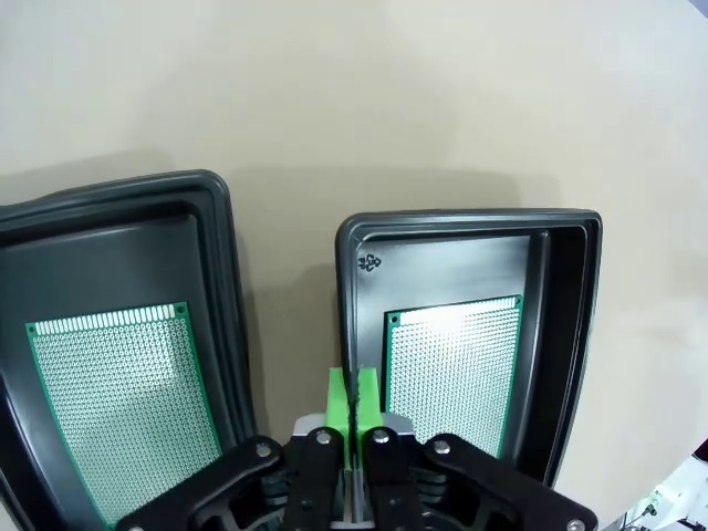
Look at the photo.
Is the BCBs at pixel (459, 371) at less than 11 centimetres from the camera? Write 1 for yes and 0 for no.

0

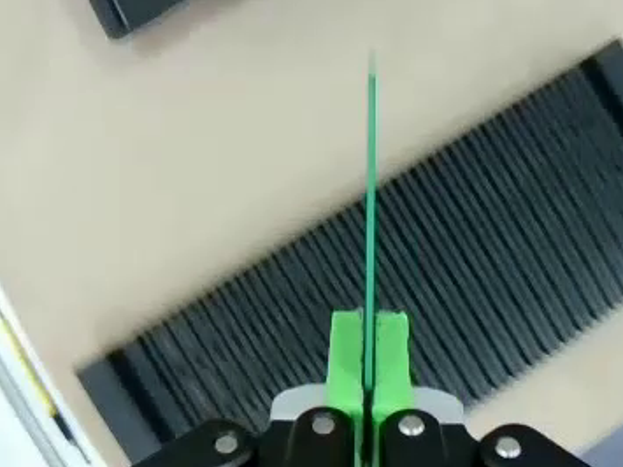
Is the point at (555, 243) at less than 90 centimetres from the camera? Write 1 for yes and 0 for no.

1

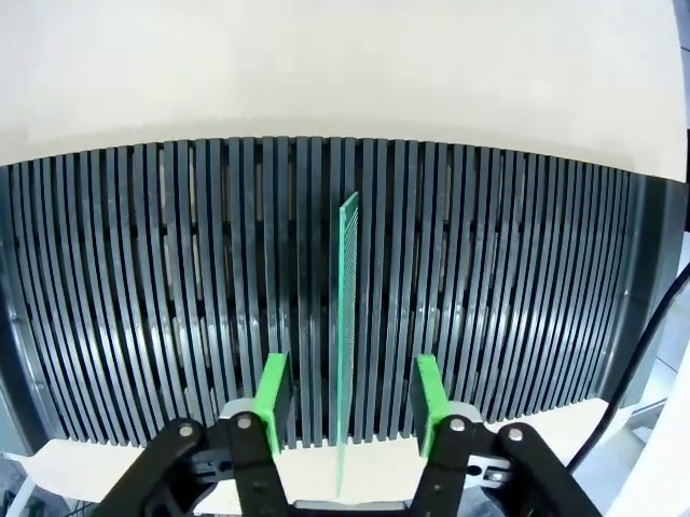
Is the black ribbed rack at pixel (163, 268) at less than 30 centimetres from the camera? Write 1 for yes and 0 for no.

1

